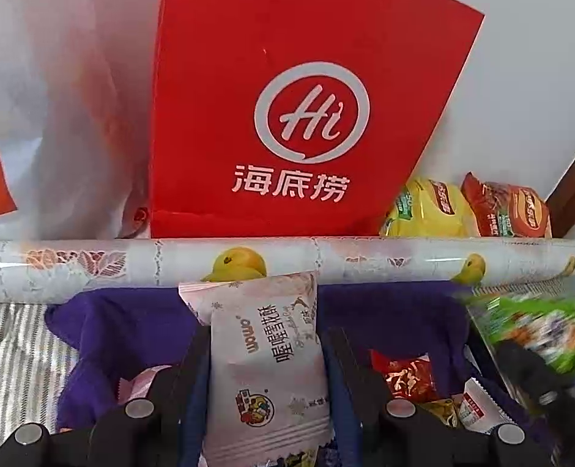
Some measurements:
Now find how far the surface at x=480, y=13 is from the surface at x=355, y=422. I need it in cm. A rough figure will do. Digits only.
28
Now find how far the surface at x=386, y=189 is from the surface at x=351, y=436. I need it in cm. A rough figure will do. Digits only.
28
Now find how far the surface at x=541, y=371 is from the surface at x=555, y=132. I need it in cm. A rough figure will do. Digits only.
52
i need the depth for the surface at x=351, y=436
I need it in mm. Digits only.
77
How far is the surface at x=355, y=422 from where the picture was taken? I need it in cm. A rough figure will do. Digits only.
8
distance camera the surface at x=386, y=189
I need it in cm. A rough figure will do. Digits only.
33
